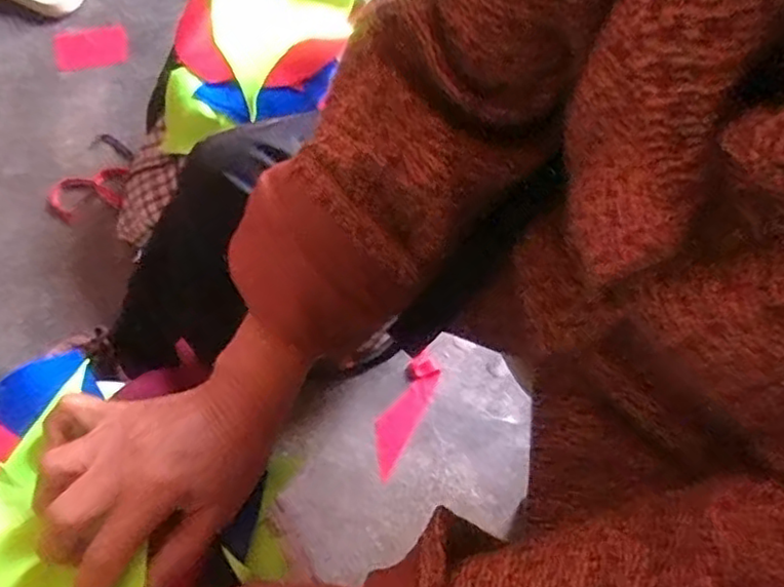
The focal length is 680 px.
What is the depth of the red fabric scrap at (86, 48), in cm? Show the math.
Edges: (53, 52), (128, 42)
Real size ≈ 11.0 cm
Size in pixels = √((128 − 53)² + (52 − 42)²) = 76 px
Depth = focal length × real size ÷ size in pixels = 680 × 11.0 ÷ 76 = 98.4 cm
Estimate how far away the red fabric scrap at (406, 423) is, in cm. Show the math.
Edges: (436, 363), (378, 470)
Real size ≈ 15.0 cm
Size in pixels = √((436 − 378)² + (470 − 363)²) = 122 px
Depth = focal length × real size ÷ size in pixels = 680 × 15.0 ÷ 122 = 83.6 cm
